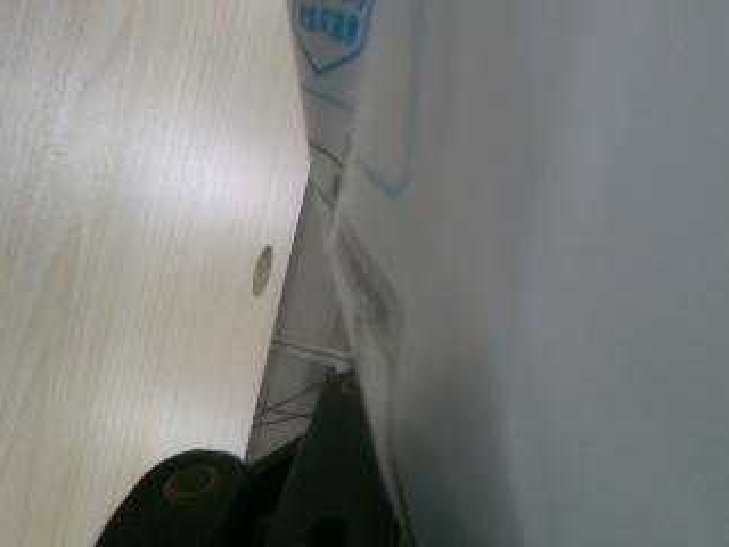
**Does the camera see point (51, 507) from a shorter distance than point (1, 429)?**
Nope

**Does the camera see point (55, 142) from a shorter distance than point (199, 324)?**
Yep

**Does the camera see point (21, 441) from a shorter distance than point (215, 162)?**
Yep

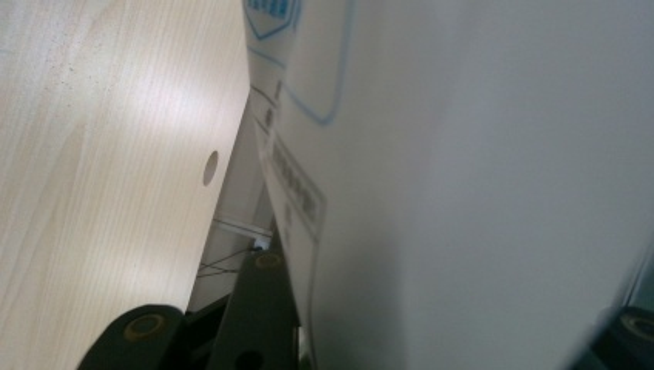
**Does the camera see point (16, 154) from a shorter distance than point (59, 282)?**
Yep

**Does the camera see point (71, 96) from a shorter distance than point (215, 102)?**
Yep

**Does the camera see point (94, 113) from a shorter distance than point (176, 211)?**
Yep

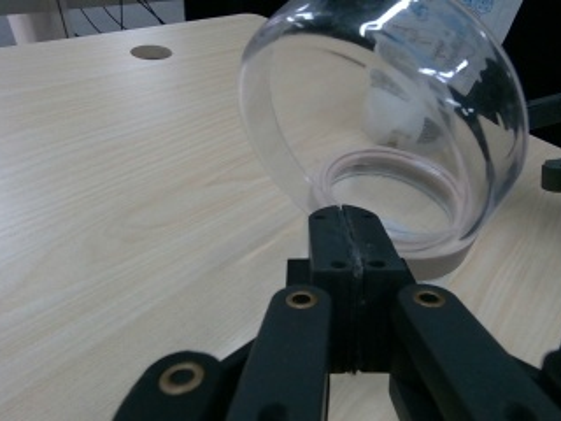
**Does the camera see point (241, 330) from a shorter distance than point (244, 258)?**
Yep

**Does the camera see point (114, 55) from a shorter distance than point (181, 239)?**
Nope

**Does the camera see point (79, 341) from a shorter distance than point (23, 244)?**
Yep

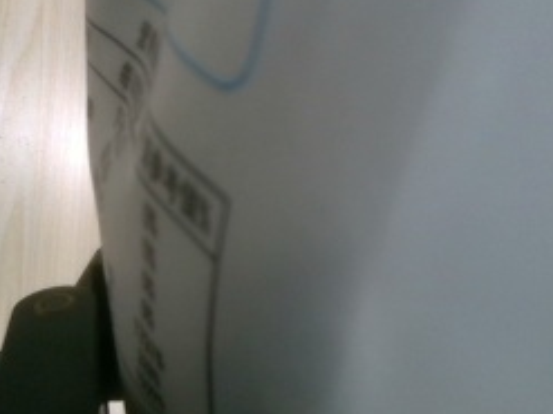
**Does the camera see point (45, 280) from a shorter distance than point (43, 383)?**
Nope

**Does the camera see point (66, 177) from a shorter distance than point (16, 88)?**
Nope

